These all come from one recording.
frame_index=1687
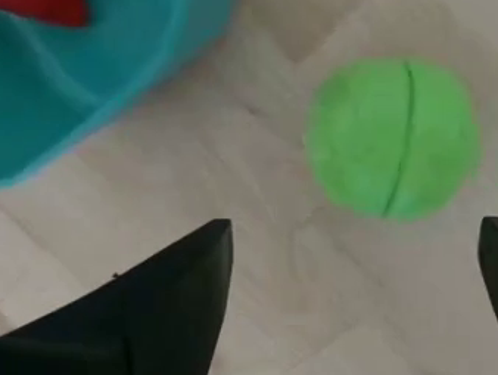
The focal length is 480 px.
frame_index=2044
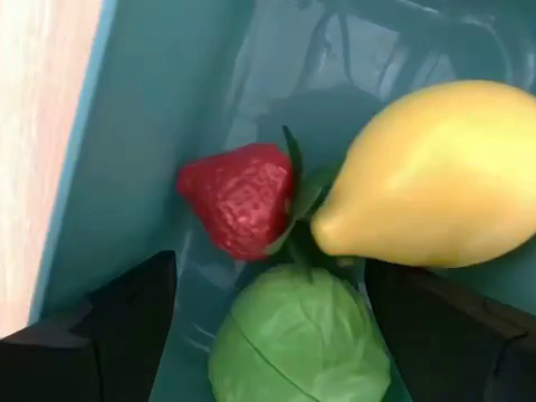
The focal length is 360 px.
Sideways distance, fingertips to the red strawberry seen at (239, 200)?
Left 9 mm
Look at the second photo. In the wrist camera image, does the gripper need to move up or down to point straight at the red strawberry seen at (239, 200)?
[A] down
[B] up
B
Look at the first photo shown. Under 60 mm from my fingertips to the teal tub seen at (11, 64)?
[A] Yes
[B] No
B
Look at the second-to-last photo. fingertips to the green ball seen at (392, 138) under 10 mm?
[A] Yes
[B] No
B
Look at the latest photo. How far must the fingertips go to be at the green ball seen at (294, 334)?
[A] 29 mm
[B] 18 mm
A
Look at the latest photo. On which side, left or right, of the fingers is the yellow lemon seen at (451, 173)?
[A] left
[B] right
B
